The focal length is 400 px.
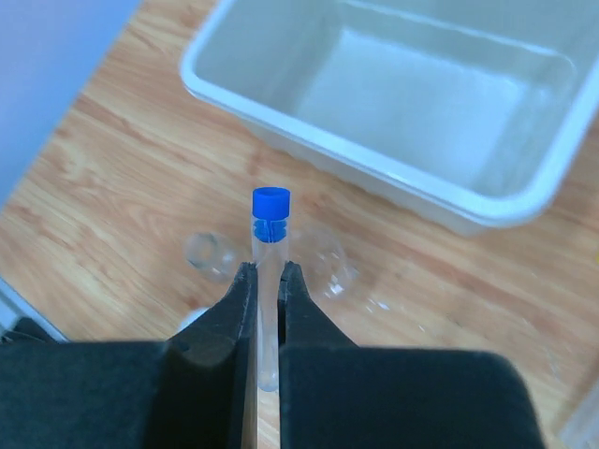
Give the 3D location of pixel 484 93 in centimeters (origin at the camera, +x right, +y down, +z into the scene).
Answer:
(18.4, -13.1, 40.1)

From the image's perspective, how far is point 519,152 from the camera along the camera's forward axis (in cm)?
36.7

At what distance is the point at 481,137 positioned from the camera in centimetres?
38.9

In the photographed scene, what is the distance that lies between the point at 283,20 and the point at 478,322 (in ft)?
1.104

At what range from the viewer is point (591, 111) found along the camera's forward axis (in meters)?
0.230

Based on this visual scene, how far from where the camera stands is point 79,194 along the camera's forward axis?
51.8cm

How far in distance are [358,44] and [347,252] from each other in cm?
24.3

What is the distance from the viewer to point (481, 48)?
389 millimetres

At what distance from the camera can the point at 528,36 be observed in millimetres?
355

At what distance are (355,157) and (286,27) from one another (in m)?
0.216

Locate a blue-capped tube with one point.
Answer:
(270, 224)

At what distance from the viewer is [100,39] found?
1.979 feet

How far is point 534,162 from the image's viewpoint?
23.6 cm

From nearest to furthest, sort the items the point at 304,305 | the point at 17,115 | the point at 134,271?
the point at 304,305 → the point at 134,271 → the point at 17,115

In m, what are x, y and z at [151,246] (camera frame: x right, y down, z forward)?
(-0.172, 0.025, 0.462)

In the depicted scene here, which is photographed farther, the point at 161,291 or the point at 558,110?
the point at 161,291

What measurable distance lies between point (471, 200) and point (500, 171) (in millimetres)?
166

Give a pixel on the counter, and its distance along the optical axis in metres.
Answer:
(132, 186), 0.495 metres
